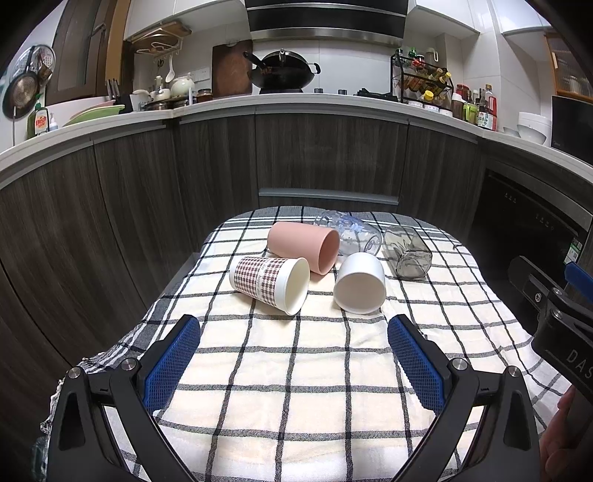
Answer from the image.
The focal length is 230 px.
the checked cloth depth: 215 mm.
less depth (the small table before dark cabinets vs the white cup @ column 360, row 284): The small table before dark cabinets.
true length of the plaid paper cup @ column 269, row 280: 103 mm.
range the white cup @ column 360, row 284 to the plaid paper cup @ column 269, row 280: 109 mm.
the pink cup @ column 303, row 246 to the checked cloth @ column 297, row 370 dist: 178 mm.
